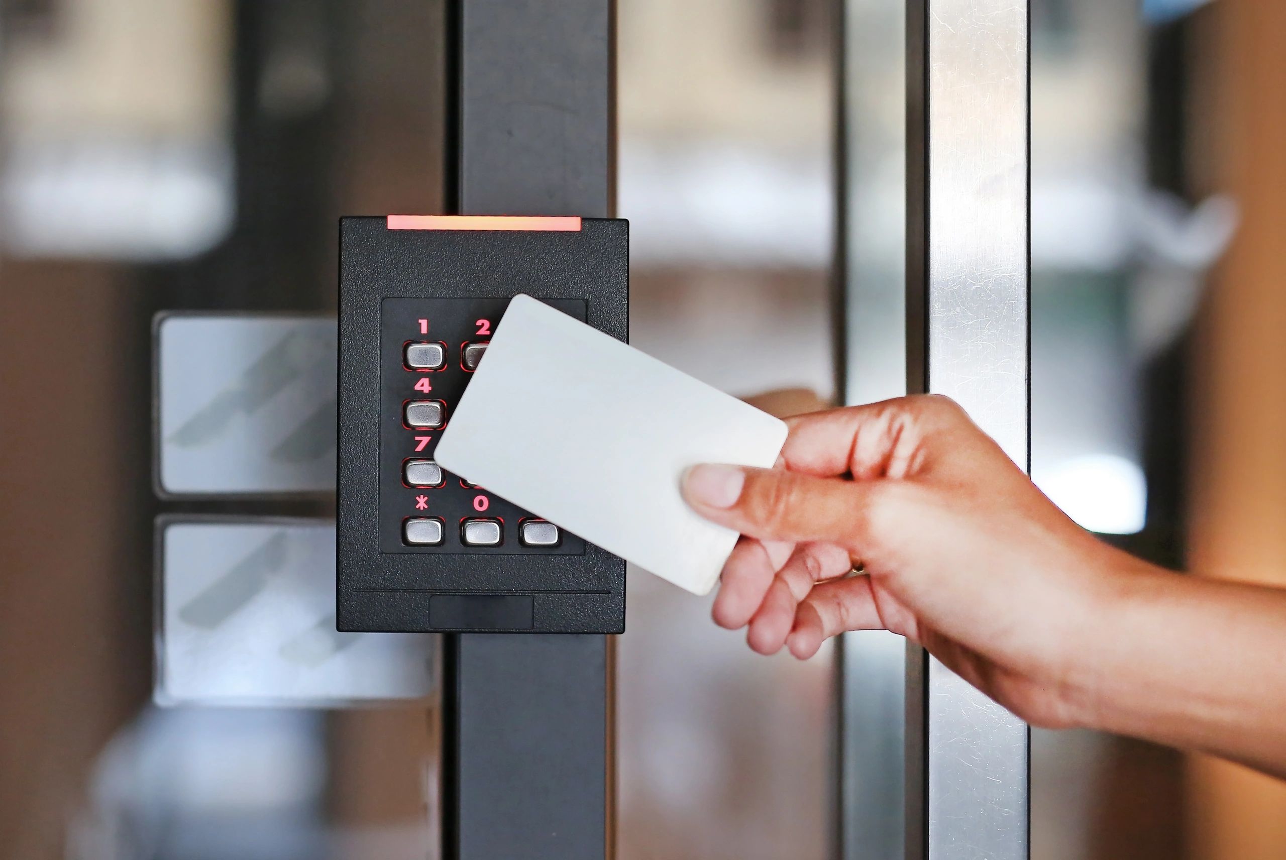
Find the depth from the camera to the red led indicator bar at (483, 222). 27.5 cm
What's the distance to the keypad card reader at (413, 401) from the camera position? 27.2 cm
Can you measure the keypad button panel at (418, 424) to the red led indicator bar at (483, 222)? 6.1 cm
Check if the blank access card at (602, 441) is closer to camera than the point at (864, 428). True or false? true
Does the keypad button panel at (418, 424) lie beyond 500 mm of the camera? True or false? false
